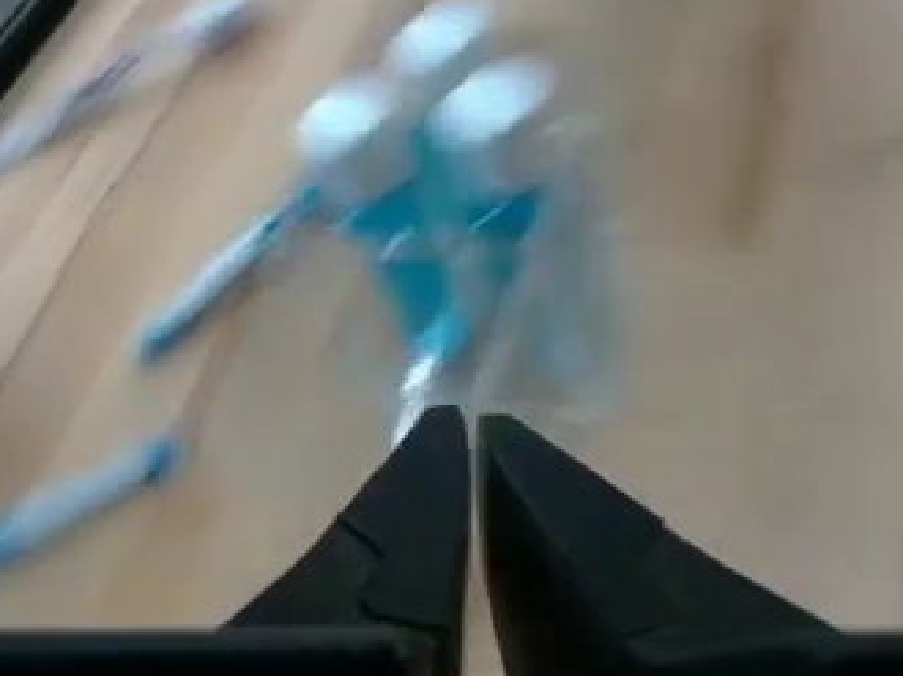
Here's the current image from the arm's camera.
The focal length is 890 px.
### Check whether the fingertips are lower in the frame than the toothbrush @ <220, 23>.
Yes.

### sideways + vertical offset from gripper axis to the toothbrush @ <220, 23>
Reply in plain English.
94 millimeters to the left and 31 millimeters up.

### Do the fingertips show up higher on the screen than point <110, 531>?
Yes.

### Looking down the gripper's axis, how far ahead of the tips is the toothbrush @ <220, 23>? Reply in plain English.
358 millimeters more.

